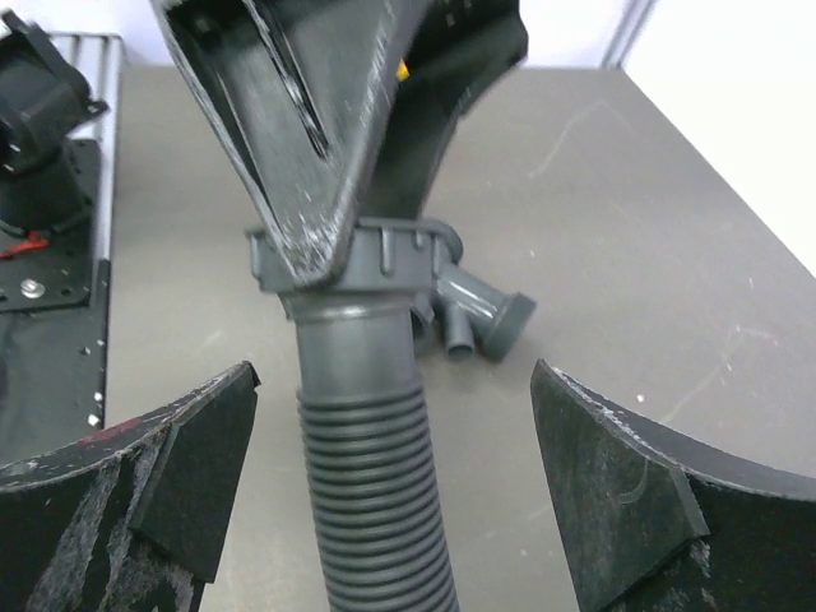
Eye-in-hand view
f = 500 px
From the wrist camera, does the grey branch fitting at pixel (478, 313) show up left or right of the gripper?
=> Relative to my fingers, the grey branch fitting at pixel (478, 313) is on my right.
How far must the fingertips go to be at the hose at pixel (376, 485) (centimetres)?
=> Measured at the fingertips, my distance to the hose at pixel (376, 485) is 3.2 cm.
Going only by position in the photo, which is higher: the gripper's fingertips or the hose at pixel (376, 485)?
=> The gripper's fingertips are higher in the photo.
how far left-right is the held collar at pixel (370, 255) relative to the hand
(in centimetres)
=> The left/right gap between the gripper fingers and the held collar at pixel (370, 255) measures 0.7 cm left.
